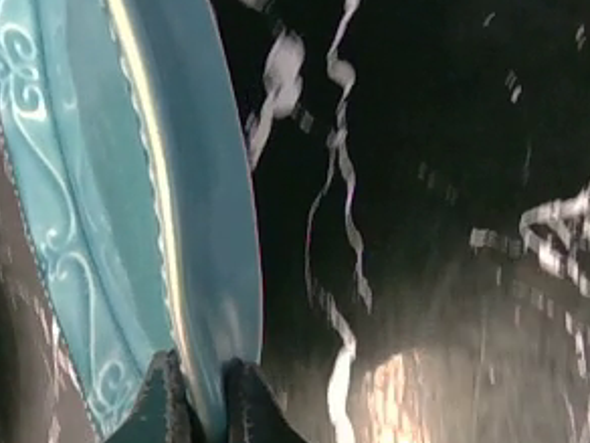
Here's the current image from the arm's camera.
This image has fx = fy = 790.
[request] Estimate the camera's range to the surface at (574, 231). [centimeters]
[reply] 20.1cm
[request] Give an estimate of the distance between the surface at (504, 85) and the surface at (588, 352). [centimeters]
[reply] 7.0cm
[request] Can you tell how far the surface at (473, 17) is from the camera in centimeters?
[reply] 20.3cm
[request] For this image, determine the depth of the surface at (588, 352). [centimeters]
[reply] 20.5cm
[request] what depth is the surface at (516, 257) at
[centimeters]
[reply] 20.9cm
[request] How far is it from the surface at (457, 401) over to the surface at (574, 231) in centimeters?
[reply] 5.8cm
